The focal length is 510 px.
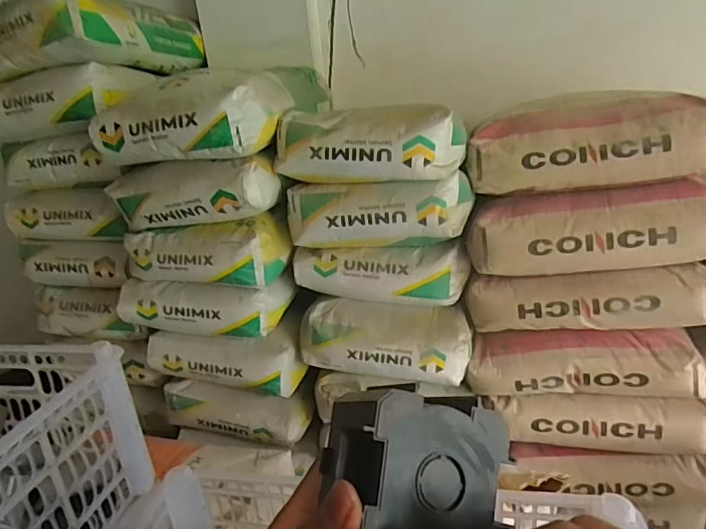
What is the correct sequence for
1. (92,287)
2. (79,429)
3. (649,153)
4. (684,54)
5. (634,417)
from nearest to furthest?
(79,429) < (649,153) < (634,417) < (92,287) < (684,54)

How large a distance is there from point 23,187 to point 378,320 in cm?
90.6

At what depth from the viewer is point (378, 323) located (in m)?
1.04

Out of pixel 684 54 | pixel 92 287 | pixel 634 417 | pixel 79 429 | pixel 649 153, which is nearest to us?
pixel 79 429

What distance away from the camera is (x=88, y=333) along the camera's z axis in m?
1.25

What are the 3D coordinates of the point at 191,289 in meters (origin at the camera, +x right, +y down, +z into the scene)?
(-0.340, 0.052, 1.050)

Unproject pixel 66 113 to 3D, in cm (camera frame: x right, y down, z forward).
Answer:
(-61.3, -32.3, 107.0)

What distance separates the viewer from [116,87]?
1.12m

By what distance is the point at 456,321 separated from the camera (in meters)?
1.03

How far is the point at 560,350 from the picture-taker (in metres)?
0.97

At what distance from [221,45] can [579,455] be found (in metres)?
1.38

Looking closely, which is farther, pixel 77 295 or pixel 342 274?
pixel 77 295

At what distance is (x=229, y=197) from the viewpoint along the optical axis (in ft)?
3.16

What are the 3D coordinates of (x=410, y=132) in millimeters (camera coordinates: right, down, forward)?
(99, -232, 927)

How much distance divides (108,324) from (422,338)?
748 mm

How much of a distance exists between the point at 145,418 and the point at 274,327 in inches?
19.36

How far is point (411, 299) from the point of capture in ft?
3.41

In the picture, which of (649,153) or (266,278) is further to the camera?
(266,278)

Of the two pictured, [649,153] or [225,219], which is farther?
[225,219]

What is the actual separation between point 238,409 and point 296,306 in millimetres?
272

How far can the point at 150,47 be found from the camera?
122.3cm

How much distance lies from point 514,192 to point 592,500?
2.213 ft

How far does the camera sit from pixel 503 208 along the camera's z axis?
97.8 cm
